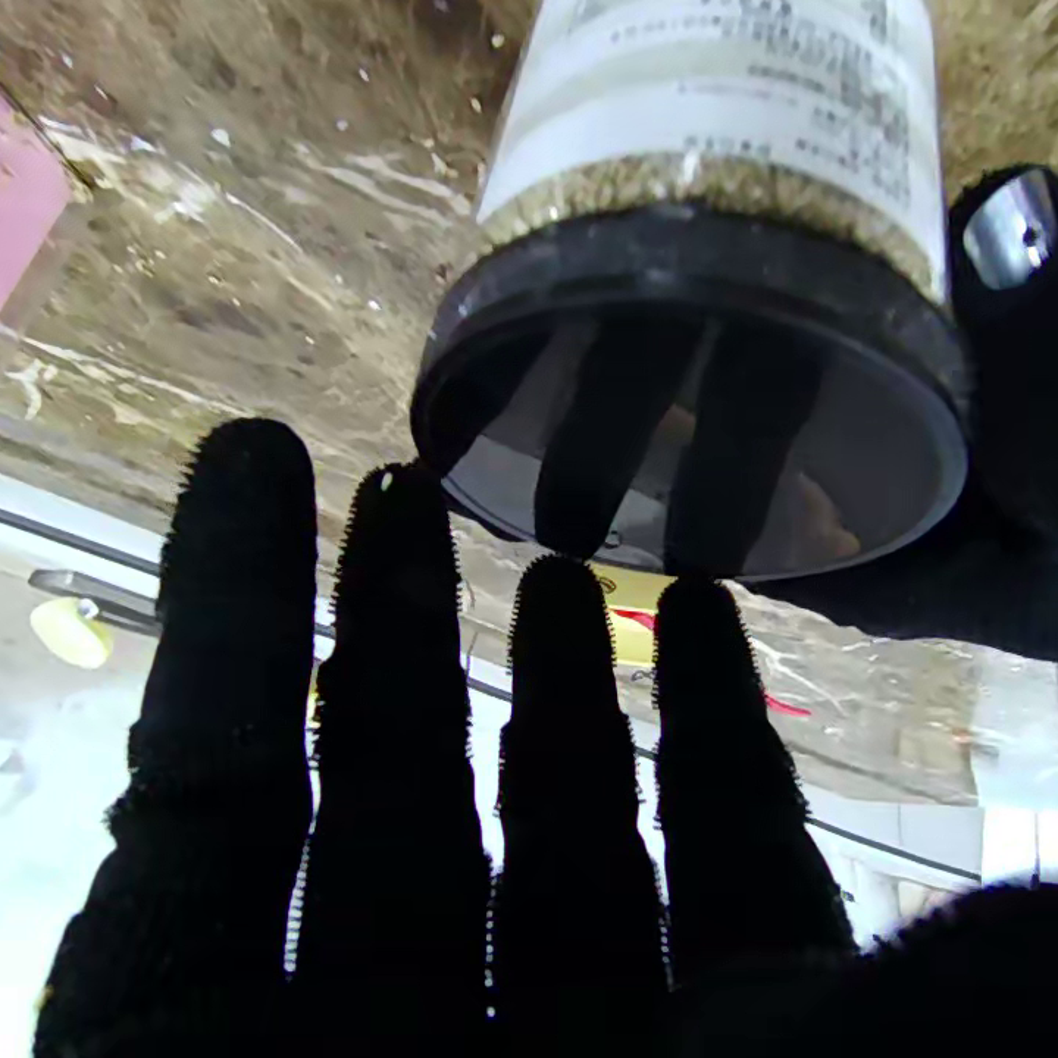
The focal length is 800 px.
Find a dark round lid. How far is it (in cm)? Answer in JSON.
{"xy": [694, 376], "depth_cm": 8.9}
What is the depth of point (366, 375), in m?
0.295
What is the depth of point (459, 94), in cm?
17.9
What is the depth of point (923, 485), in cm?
9.7
